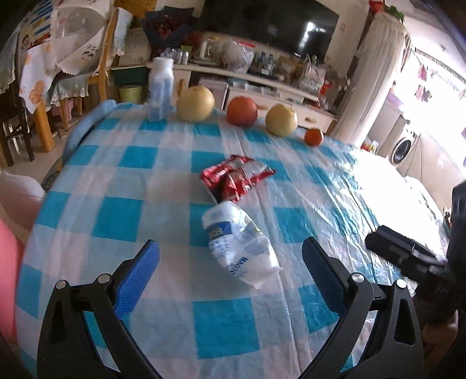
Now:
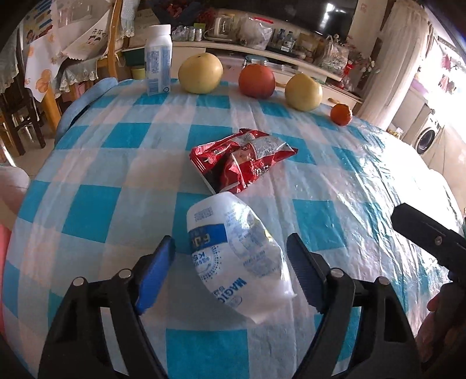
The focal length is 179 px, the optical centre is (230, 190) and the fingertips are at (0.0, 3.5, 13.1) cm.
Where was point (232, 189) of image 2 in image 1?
[231, 200]
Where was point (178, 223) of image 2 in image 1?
[194, 225]
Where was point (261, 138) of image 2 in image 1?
[249, 162]
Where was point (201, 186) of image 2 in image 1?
[208, 199]
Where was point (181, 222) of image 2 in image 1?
[196, 224]
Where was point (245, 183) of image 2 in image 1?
[238, 196]
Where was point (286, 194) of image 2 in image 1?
[268, 204]
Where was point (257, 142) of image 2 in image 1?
[246, 166]
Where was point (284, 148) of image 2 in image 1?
[265, 170]
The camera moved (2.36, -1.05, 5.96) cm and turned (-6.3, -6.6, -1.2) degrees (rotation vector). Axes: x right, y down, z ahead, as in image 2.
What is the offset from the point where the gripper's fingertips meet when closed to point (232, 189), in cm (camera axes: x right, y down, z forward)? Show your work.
In image 1: (231, 200)
Lens distortion: small
Corrected for the turn = (231, 200) rotated by (6.3, 6.6, 1.2) degrees = (252, 181)
Shift in x = 252 - 232 = 20 px
Pixels from centre = 252 - 230 = 22 px
Depth = (focal length · move right - pixels from centre · move ahead) / shift = (179 · 2.36 - 22 · 5.96) / 20 = (422.44 - 131.12) / 20 = 291.32 / 20 = 14.6 cm
Right of the camera = (x - centre x) · depth / focal length = (232 - 230) · 14.6 / 179 = 0.2 cm
Down from the camera = (y - centre y) · depth / focal length = (189 - 190) · 14.6 / 179 = -0.1 cm
Offset = (right, down, depth) - fingertips = (0.2, -0.1, 14.6) - (0.0, 3.5, 13.1) = (0.2, -3.6, 1.5) cm
Between the fingers? no
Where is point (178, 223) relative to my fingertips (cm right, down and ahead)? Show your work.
In image 1: (194, 225)
Lens distortion: small
Corrected for the turn = (194, 225) rotated by (6.3, 6.6, 1.2) degrees = (215, 204)
Shift in x = 215 - 178 = 37 px
Pixels from centre = 215 - 230 = -15 px
Depth = (focal length · move right - pixels from centre · move ahead) / shift = (179 · 2.36 - (-15) · 5.96) / 37 = (422.44 - (-89.4)) / 37 = 511.84 / 37 = 13.8 cm
Right of the camera ≈ -4.1 cm
Down from the camera ≈ 2.7 cm
Offset = (right, down, depth) - fingertips = (-4.1, 2.7, 13.8) - (0.0, 3.5, 13.1) = (-4.1, -0.8, 0.7) cm
Between the fingers? maybe
